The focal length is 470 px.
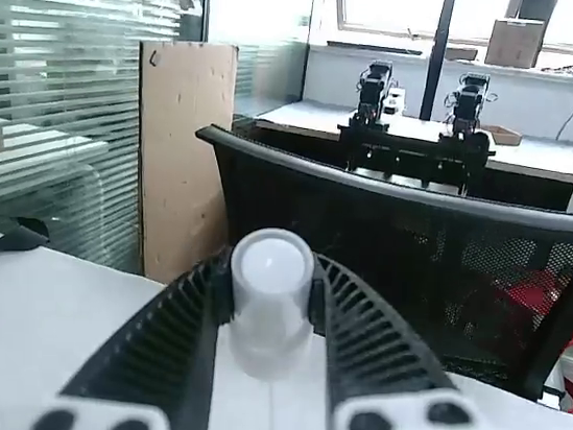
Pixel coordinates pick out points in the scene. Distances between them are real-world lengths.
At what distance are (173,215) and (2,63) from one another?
76.0 cm

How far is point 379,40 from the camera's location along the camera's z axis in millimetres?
2775

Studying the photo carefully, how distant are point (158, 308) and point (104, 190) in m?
1.270

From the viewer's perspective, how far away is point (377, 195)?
1.896ft

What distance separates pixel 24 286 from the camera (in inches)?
23.05

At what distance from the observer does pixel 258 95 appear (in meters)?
2.127

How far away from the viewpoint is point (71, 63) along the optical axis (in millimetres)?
1073

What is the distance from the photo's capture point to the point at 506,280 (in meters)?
0.553

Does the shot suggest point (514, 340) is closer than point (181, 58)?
Yes

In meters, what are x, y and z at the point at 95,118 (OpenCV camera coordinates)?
(-0.479, -0.242, 1.177)

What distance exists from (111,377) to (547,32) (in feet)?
9.660

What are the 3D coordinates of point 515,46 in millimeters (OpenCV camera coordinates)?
(1195, -882, 2459)

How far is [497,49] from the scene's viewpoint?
2.496 metres

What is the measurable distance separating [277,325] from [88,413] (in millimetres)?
64

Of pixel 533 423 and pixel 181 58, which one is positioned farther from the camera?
pixel 181 58

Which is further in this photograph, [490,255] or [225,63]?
[225,63]

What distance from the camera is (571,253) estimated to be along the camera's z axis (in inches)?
20.01
